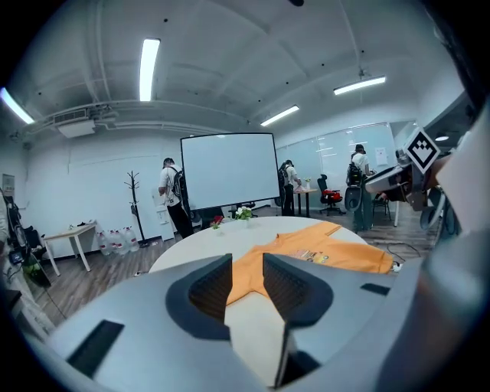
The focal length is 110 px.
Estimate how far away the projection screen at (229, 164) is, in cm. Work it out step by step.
True size ≈ 87.7 cm
Endpoints: (226, 134), (234, 204)
Size in the image = sqrt((234 - 226)^2 + (204 - 134)^2) = 70 px
Distance from the camera = focal length * true size / size in the image = 110 * 87.7 / 70 = 137.8 cm
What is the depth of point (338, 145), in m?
2.650
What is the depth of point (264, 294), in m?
0.250
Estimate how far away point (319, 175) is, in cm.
322.4
